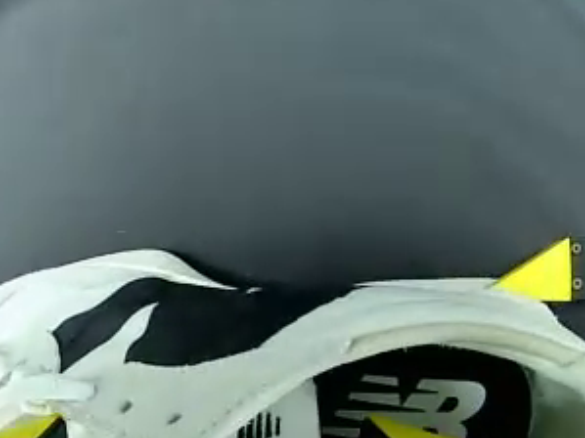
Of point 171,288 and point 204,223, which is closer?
point 171,288

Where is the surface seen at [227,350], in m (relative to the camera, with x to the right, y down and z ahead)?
(-0.015, 0.031, 0.092)

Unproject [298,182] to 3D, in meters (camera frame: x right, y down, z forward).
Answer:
(0.003, -0.016, 0.184)

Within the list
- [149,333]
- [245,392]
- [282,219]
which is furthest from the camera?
[282,219]

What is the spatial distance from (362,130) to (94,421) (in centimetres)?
15.8

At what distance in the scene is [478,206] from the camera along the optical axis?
0.569ft

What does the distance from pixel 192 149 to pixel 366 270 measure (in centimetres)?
9.8

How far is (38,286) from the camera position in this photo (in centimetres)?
14.6

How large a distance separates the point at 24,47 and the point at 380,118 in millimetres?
233

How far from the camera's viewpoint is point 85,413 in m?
0.081

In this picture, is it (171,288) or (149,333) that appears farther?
(171,288)

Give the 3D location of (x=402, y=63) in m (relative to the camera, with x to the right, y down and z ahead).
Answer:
(0.056, -0.076, 0.189)

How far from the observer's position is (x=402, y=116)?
18.4 cm

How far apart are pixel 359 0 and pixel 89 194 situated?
0.176 meters

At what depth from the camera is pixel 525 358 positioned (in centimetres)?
8.9

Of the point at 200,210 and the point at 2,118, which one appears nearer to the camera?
the point at 200,210

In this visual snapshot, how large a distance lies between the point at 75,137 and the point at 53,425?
0.168m

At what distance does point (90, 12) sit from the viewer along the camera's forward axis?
21.9cm

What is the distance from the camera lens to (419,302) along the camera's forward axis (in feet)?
0.326

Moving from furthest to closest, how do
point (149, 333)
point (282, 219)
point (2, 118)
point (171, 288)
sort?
point (2, 118) → point (282, 219) → point (171, 288) → point (149, 333)

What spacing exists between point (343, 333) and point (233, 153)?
4.76 inches

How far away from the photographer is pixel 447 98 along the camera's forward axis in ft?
0.602

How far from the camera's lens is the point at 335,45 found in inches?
7.65
